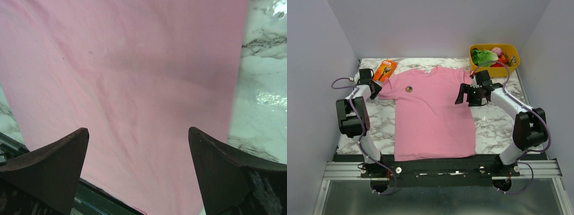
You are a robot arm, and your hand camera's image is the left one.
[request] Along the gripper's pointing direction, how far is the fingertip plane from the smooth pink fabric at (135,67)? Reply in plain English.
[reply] Depth-wise, along the approach, the smooth pink fabric at (135,67) lies in front of the fingers by 9.6 centimetres.
